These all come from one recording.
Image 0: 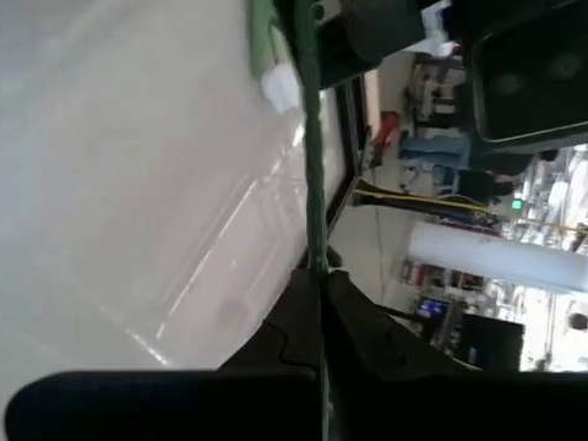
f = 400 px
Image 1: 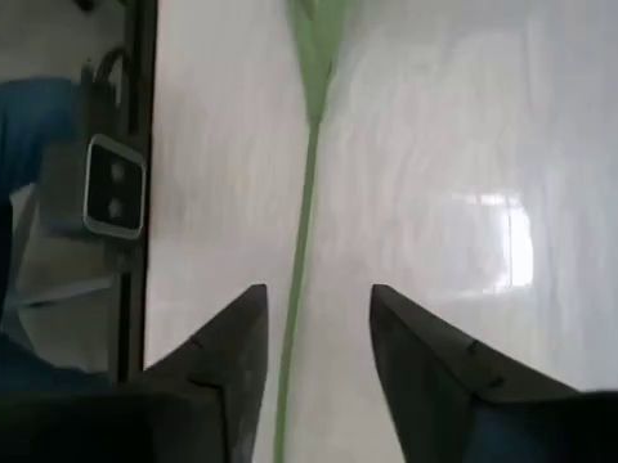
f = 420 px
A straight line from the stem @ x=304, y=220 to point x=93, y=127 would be 10.9 cm long.
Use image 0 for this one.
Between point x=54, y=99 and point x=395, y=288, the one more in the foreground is point x=54, y=99.
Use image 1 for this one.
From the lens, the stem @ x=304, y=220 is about 21.0 cm away.
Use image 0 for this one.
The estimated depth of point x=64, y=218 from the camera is 21.8 cm.
